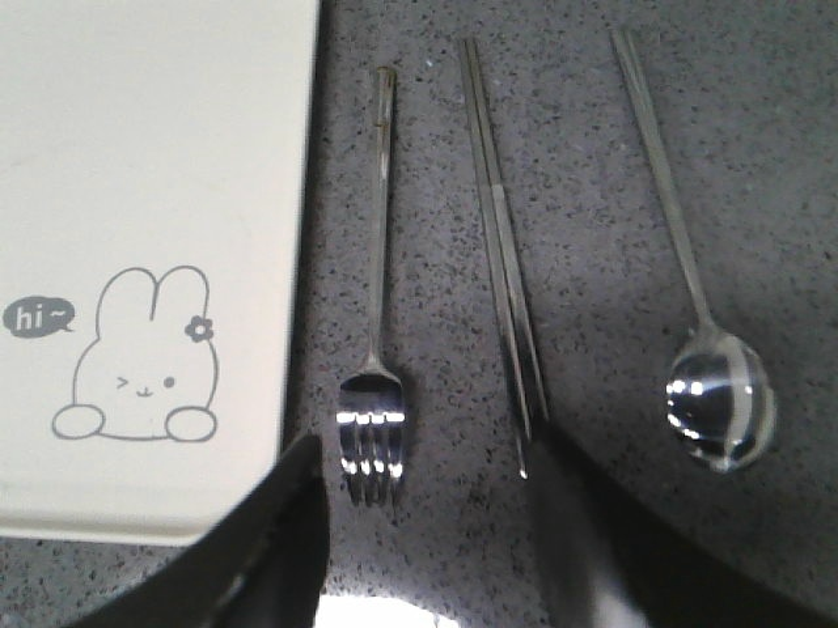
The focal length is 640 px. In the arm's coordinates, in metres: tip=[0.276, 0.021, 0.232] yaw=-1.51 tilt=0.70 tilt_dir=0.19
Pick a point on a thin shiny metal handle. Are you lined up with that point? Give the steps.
Thin shiny metal handle: pixel (623, 42)
Where the gripper would land if lowered vertically: (469, 497)
Offset right in the picture ~ 0.076 m
Offset up in the picture ~ 0.187 m
Picture right, in the arm's axes = (cos(yaw), sin(yaw)) = (cos(-1.51), sin(-1.51)) = (0.061, -0.998)
Picture up, in the arm's axes = (-sin(yaw), cos(yaw)) = (0.998, 0.061)
Move = offset right * picture right + offset up * picture up = 0.076 * (0.061, -0.998) + 0.187 * (0.998, 0.061) = (0.191, -0.064) m
Target = tip + move = (0.276, 0.021) + (0.191, -0.064) = (0.467, -0.043) m
Distance to move = sqrt(0.191**2 + (-0.064)**2) = 0.201 m
Lined up (within 0.02 m)? 0.201 >= 0.02, so no
